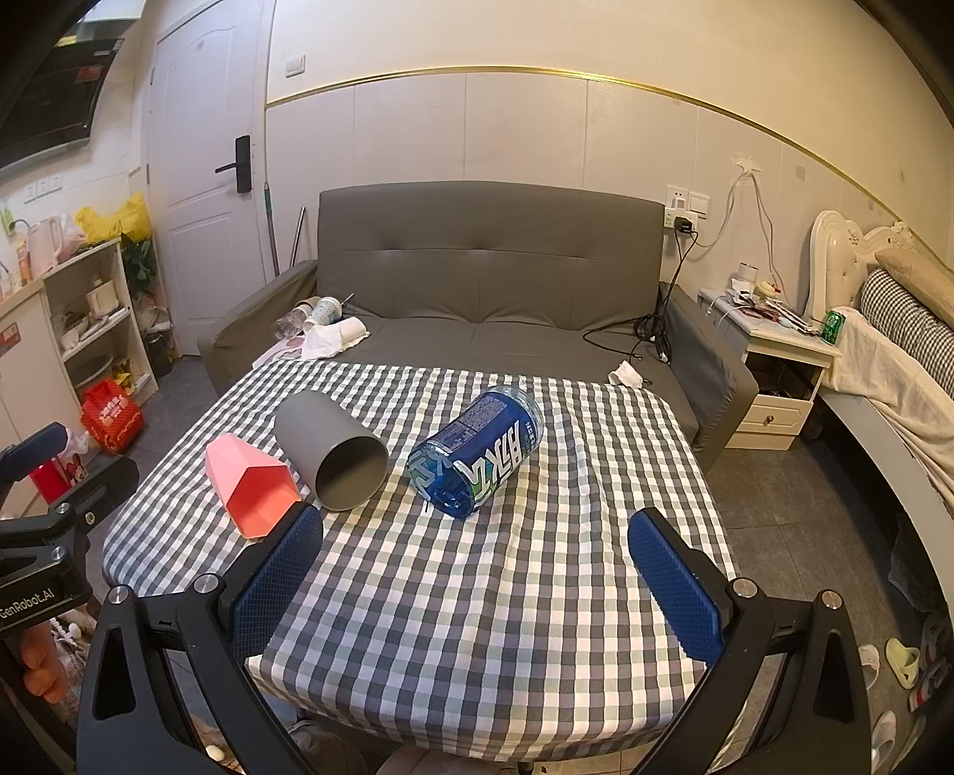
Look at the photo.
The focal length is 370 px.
A list of the two items meant to run from right to left was accidentally written left to right. Which item heads that mistaken list, the blue printed cup seen at (477, 456) or the pink faceted cup seen at (248, 480)? Answer in JSON. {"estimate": "the pink faceted cup"}
Which side of the blue printed cup seen at (477, 456), left or right as the camera sees it, would you poke so that it slides closer to the pink faceted cup seen at (248, 480)? Answer in JSON. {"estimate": "right"}
